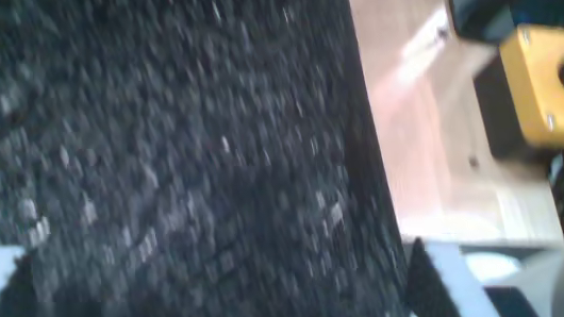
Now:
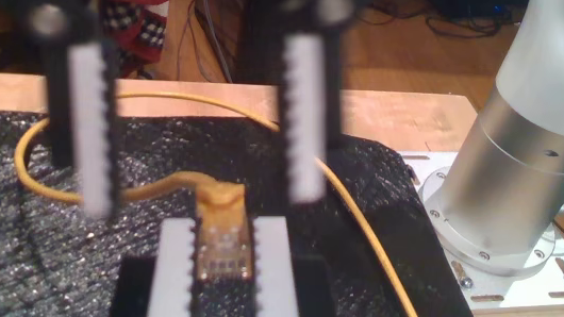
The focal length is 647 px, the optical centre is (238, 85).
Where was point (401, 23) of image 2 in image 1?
out of view
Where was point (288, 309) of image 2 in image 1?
moved
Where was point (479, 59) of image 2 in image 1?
out of view
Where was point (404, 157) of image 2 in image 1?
out of view
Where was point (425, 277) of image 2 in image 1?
out of view
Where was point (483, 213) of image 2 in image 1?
out of view
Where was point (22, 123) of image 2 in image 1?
out of view
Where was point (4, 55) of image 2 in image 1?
out of view
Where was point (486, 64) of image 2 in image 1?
out of view
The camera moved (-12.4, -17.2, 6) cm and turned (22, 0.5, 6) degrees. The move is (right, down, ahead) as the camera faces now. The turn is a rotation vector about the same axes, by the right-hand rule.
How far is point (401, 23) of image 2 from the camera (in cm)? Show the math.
In image 1: out of view, so can't triangulate
Depth by eye ≈ 240.5 cm
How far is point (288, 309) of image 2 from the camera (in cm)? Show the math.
In image 1: it moved, so can't triangulate
Depth by eye ≈ 10.4 cm
